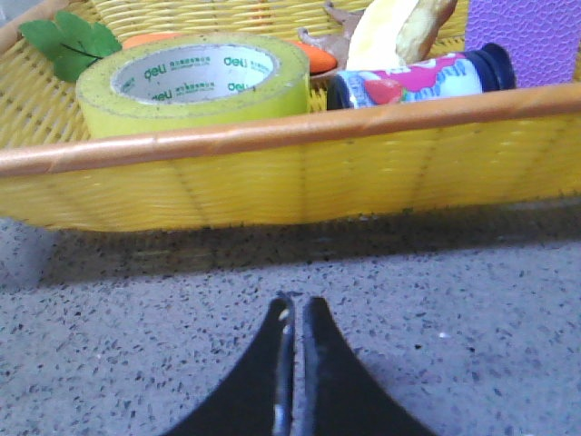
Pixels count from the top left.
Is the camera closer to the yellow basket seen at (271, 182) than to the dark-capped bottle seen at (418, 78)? Yes
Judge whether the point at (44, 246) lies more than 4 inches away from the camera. Yes
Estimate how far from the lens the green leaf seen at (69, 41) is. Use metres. Approx. 0.292 metres
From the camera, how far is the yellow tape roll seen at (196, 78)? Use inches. Approx. 10.2 inches
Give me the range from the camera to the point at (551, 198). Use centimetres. Approx. 19.9 centimetres
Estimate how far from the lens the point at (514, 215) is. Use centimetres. Approx. 21.8 centimetres
